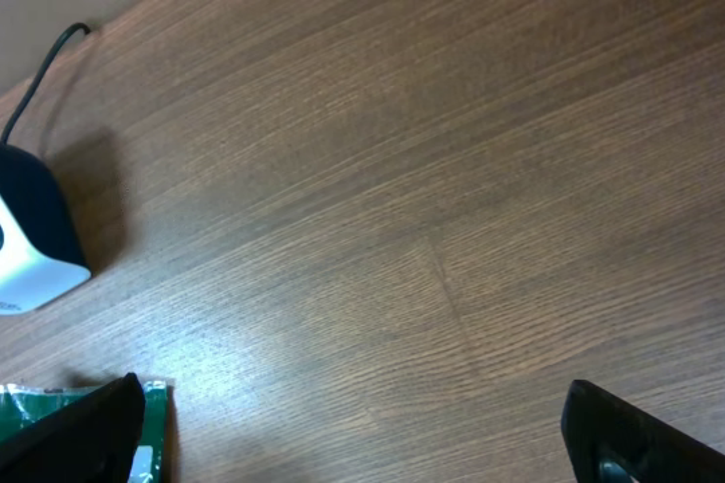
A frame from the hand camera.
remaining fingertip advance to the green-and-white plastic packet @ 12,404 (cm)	19
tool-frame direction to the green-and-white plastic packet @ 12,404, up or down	down
